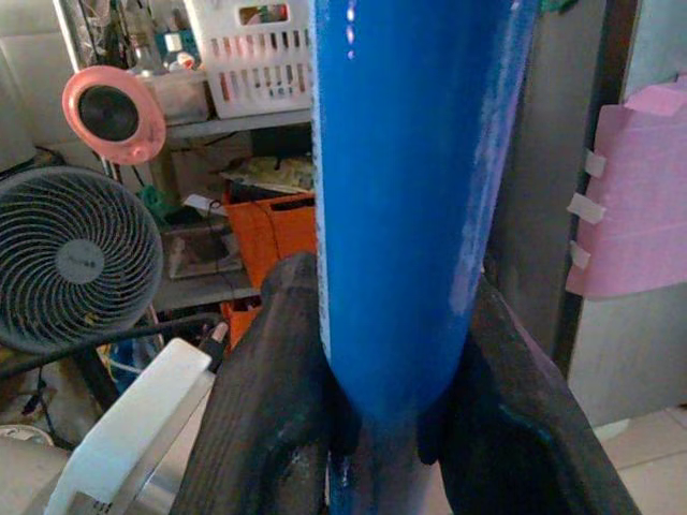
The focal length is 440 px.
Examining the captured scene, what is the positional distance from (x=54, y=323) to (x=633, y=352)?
1051mm

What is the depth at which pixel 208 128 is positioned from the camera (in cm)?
79.2

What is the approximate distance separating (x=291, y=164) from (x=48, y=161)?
60.0 centimetres

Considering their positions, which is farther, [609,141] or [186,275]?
[186,275]

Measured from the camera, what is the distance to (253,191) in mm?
909

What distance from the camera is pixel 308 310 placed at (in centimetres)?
6.6

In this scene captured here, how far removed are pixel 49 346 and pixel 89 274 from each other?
11.4cm

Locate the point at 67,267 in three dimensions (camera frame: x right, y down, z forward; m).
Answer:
(-0.404, 0.021, 0.618)

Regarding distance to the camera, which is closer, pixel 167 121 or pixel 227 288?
pixel 167 121

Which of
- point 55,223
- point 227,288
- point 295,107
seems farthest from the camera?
point 227,288

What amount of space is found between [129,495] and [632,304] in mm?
931

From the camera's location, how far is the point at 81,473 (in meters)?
0.09

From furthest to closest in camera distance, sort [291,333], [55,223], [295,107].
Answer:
1. [295,107]
2. [55,223]
3. [291,333]

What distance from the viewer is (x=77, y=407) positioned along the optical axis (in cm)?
91.7

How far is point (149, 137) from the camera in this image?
2.436 feet

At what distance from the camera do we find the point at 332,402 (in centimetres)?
6.2

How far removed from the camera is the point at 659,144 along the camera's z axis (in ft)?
2.16

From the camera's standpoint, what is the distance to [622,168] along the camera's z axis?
0.67 metres

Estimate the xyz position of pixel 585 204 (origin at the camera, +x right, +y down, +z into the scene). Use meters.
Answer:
(0.411, -0.084, 0.727)

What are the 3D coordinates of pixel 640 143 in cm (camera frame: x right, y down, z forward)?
(45.3, -17.0, 65.2)

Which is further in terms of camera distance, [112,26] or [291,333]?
[112,26]

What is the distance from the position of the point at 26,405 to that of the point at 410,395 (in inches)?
43.86

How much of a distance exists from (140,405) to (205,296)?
2.898 ft
